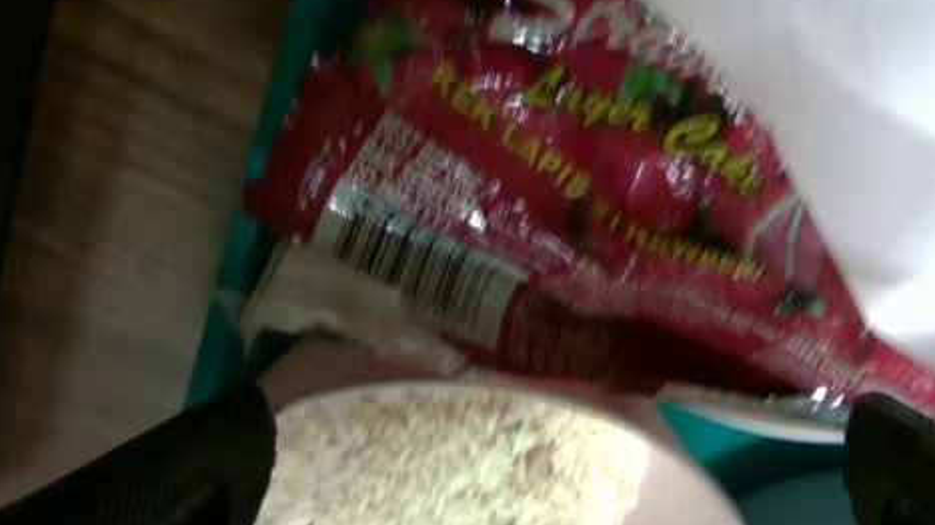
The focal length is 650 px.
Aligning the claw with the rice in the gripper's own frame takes 31 mm to the left and 49 mm down.
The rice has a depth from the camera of 147 mm.
